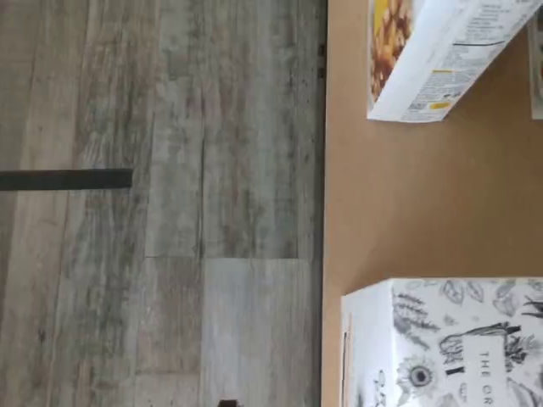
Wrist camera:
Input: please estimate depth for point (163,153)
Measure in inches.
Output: about 18.6 inches
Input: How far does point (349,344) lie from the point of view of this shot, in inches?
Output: about 11.9 inches
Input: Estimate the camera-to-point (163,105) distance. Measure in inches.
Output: about 19.0 inches
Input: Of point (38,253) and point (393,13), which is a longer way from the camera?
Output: point (38,253)
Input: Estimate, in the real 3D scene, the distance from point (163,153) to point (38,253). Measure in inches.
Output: about 5.5 inches
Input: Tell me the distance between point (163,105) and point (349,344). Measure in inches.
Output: about 11.6 inches
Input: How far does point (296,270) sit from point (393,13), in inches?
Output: about 9.0 inches
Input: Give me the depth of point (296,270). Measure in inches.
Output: about 17.8 inches
